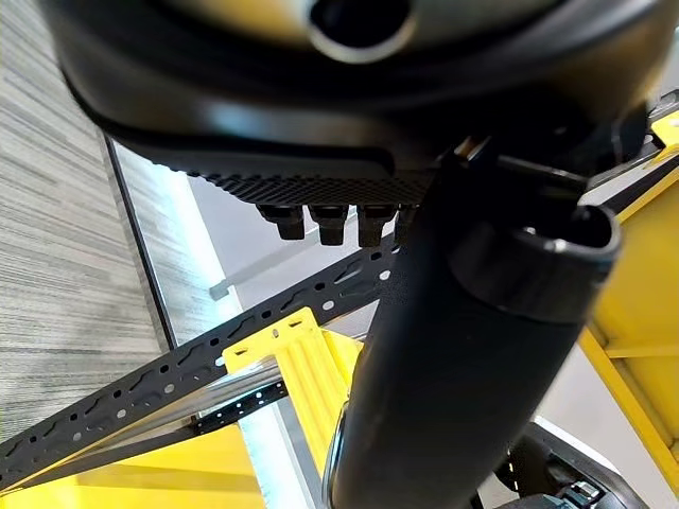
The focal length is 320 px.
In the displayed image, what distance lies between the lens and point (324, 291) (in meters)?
0.302

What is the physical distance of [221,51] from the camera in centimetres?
4.2

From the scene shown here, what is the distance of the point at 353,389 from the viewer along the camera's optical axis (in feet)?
0.274

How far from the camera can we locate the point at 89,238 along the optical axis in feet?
2.846

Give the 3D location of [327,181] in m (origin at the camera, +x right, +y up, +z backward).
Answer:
(-0.005, 0.017, -0.064)

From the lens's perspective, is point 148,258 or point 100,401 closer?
point 100,401

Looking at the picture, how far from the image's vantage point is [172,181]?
1438 mm

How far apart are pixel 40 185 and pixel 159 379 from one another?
83.4 centimetres

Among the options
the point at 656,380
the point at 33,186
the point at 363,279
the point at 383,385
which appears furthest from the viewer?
the point at 33,186

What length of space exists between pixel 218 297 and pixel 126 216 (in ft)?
1.369

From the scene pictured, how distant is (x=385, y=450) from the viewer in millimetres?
74

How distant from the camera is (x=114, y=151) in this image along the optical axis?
115.2 centimetres

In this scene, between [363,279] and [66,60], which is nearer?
[66,60]

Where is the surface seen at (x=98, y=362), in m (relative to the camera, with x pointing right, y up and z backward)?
(-0.574, -0.213, -0.726)

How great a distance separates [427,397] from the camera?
0.208ft

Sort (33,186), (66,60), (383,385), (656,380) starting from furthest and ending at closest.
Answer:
(33,186) > (656,380) > (383,385) > (66,60)

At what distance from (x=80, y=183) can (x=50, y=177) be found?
0.291 ft

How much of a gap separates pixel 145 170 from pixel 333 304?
1.350 meters

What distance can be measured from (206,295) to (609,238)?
1.320 m

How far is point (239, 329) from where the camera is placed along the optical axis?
0.310 metres

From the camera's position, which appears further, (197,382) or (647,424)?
(647,424)

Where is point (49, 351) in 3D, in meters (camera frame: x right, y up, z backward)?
(-0.604, -0.167, -0.639)

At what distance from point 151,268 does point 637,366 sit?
4.132ft
